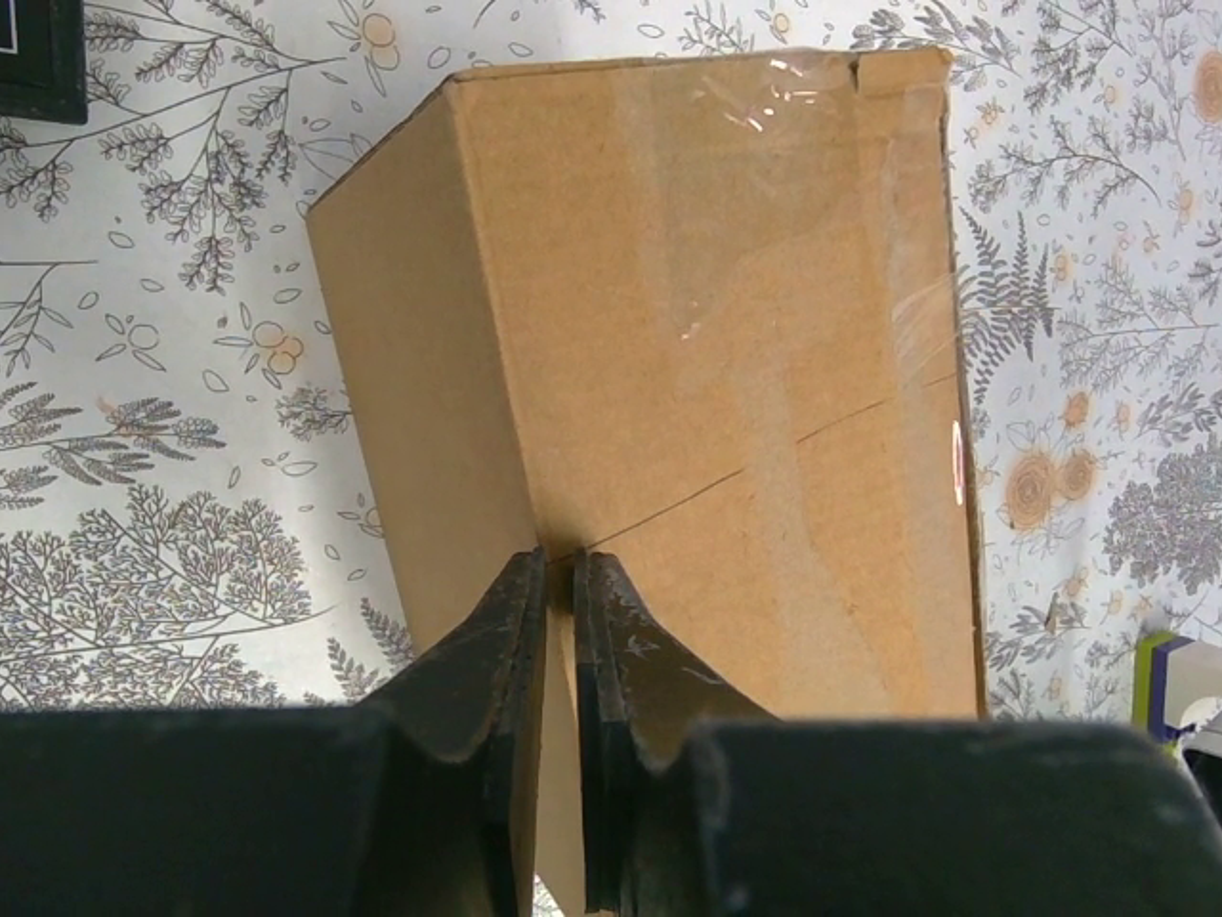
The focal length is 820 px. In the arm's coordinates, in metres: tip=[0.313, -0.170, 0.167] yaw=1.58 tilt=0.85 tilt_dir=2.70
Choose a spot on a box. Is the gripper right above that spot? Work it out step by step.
Box: pixel (634, 256)
Where the gripper would land: (456, 511)
Offset right in the image ≈ 0.012 m
Offset up in the image ≈ 0.056 m
Image right, in the arm's axes = (cos(yaw), sin(yaw)) = (cos(1.58), sin(1.58)) = (-0.009, 1.000)
Image up, in the arm's axes = (-sin(yaw), cos(yaw)) = (-1.000, -0.009)
Move = offset right * image right + offset up * image up = 0.012 * (-0.009, 1.000) + 0.056 * (-1.000, -0.009) = (-0.056, 0.011) m
Goal = tip + move = (0.313, -0.170) + (-0.056, 0.011) = (0.257, -0.159) m
Length of the move = sqrt((-0.056)^2 + 0.011^2) = 0.057 m
Lined up (within 0.02 m)? 0.057 >= 0.02, so no
